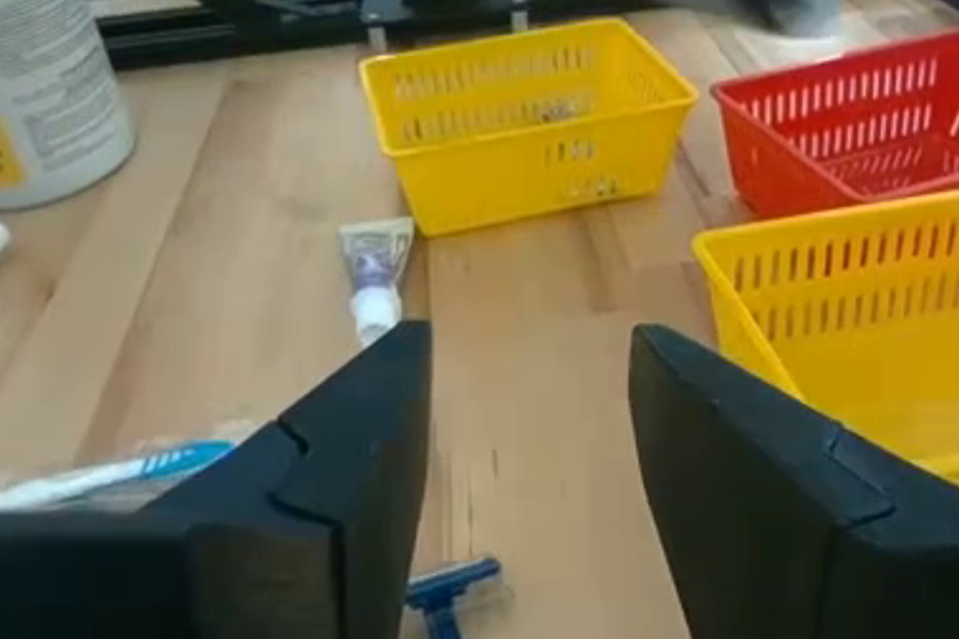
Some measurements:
Find the left/right offset of the red basket seen at (935, 114) relative to the tips of the gripper.
[1] 9.1 inches right
[2] 9.1 inches left

1

What is the depth gap between the gripper fingertips and the red basket seen at (935, 114), along the approach direction only?
[1] 23.5 inches
[2] 6.7 inches
[3] 12.6 inches
[4] 43.8 inches

3

